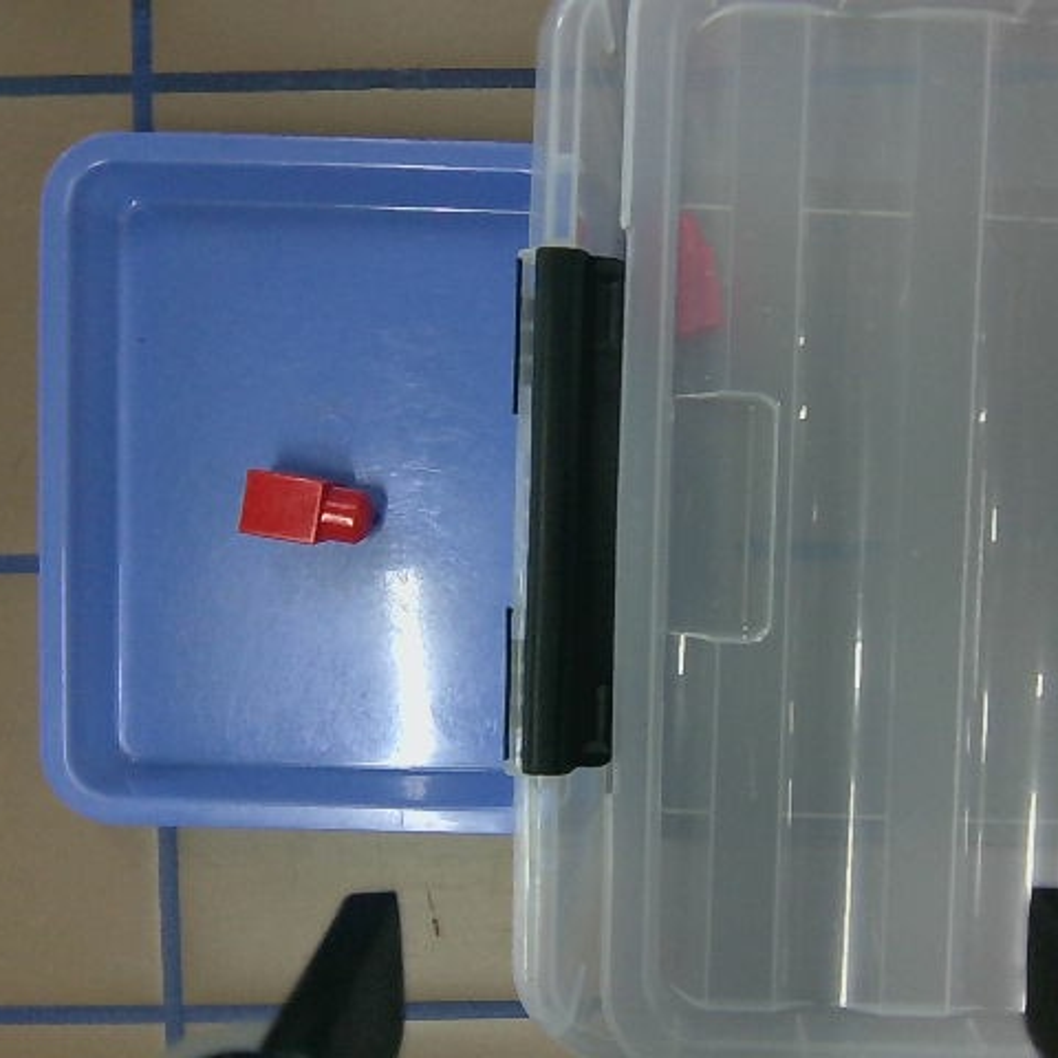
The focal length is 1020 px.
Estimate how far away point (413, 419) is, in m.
0.51
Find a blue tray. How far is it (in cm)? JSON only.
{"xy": [265, 298], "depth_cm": 51.2}
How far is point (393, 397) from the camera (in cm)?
51.4
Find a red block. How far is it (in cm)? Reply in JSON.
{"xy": [294, 508], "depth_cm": 48.5}
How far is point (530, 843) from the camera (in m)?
0.35
